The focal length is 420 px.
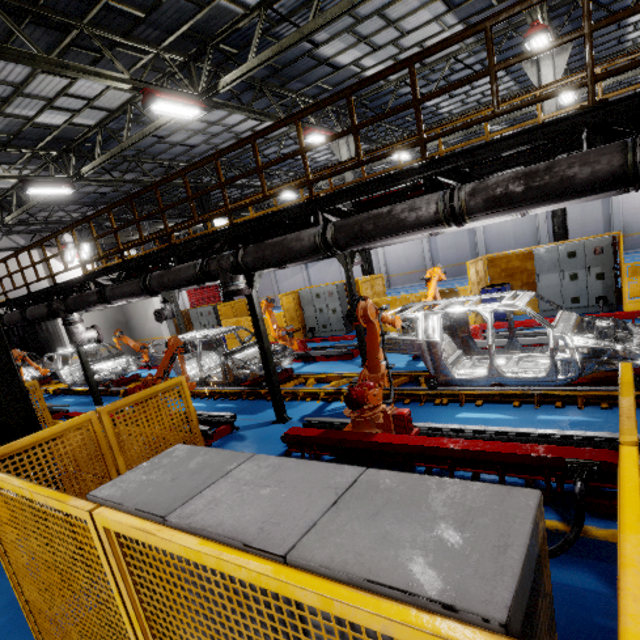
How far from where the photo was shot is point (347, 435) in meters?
6.08

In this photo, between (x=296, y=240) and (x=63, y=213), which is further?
(x=63, y=213)

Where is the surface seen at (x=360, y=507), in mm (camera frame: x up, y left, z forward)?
(-714, -154, 1523)

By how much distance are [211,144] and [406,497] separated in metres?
20.2

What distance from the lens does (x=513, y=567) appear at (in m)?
1.09

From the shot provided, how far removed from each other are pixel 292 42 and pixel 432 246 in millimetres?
24192

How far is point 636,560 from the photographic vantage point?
97cm

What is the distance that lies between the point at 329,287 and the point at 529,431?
43.1ft

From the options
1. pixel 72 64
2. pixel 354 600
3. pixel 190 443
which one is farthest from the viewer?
pixel 72 64

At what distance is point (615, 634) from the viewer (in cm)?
290

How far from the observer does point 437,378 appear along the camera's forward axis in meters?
7.87

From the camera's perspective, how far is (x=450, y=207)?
18.0ft

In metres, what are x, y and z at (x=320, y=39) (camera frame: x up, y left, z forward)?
(7.83, -0.01, 12.67)

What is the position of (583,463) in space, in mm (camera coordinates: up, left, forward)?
(-1508, -2732, 4173)

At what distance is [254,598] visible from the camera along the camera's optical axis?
150 centimetres

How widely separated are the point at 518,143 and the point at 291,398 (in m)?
7.29

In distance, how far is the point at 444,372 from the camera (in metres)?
7.77

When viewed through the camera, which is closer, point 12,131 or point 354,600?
point 354,600

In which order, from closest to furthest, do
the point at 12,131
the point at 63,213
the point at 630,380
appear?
the point at 630,380, the point at 12,131, the point at 63,213

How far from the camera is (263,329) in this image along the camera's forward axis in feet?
28.7

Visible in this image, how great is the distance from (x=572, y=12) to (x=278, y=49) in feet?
30.8

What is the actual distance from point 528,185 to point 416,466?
155 inches

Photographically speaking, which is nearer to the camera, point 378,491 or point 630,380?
point 378,491
